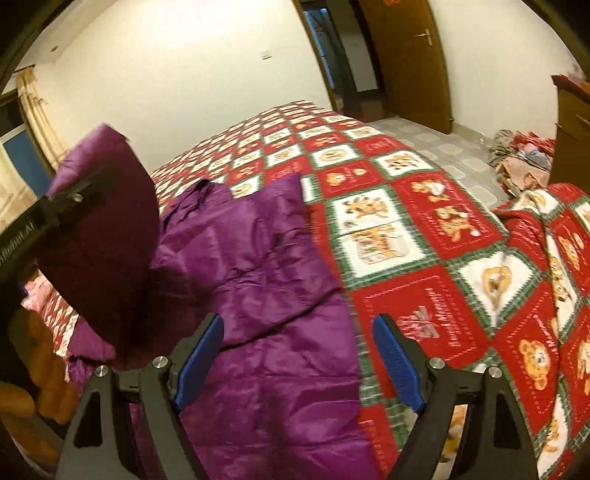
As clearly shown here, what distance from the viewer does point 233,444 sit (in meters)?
0.117

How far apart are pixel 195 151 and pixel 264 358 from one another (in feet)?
3.309

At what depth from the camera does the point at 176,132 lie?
1.645 metres

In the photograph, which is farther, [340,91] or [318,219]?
[340,91]

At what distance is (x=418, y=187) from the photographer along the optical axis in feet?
0.818

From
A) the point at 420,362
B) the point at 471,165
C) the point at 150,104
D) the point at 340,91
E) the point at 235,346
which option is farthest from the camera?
the point at 340,91

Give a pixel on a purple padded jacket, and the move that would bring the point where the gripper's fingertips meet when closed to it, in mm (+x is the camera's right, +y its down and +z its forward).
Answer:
[265,295], offset (-28, -3, 60)

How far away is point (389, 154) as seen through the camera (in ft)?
1.068

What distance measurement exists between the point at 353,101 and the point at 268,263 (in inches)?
130.46

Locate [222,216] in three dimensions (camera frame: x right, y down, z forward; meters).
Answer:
(-0.095, -0.049, 0.276)

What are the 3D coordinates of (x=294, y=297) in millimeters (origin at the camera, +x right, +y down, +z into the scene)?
(-2, 33, 179)

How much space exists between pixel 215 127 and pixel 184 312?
2.037 m

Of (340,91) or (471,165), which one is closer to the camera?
(471,165)

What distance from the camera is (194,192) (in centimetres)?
40.4

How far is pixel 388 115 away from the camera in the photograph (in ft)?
6.680

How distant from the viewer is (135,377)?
0.189 ft

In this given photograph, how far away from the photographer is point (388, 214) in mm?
235

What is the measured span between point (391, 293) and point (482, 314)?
0.082 metres
